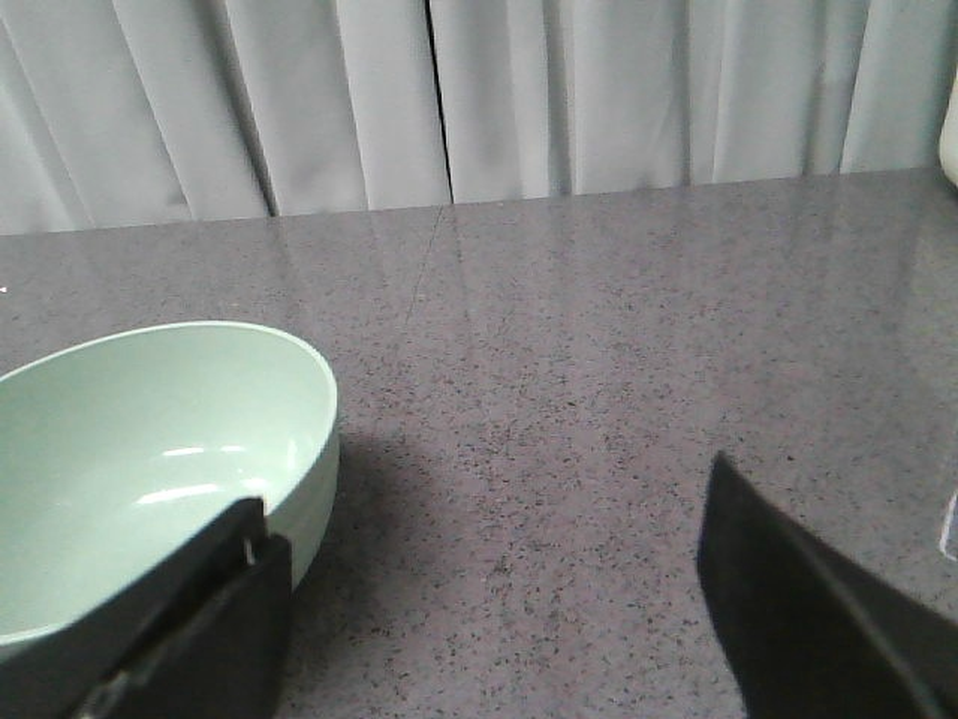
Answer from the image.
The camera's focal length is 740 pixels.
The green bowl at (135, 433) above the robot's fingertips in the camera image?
yes

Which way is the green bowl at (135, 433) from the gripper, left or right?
left

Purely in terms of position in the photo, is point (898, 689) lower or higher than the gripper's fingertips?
lower

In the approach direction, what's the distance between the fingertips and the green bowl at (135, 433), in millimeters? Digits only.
257

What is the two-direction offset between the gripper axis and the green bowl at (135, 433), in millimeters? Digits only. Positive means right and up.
[-187, -115]

